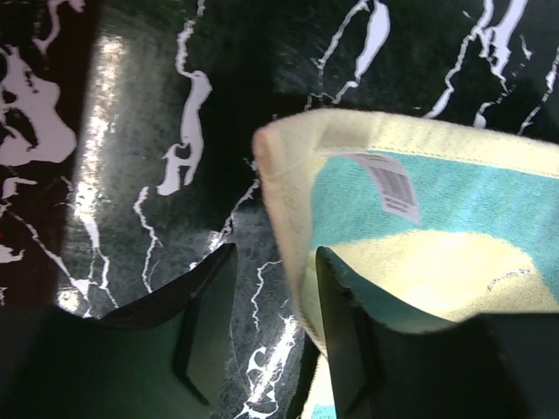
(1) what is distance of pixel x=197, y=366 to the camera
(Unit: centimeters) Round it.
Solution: 9 centimeters.
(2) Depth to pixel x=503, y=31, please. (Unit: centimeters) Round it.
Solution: I'd say 14 centimeters.
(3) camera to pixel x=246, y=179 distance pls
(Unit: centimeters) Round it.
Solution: Approximately 15 centimeters.
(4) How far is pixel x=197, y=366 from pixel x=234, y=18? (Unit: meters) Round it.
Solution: About 0.11 meters, straight-line.
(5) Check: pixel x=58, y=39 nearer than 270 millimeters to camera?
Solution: Yes
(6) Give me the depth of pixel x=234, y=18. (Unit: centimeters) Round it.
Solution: I'd say 12 centimeters.
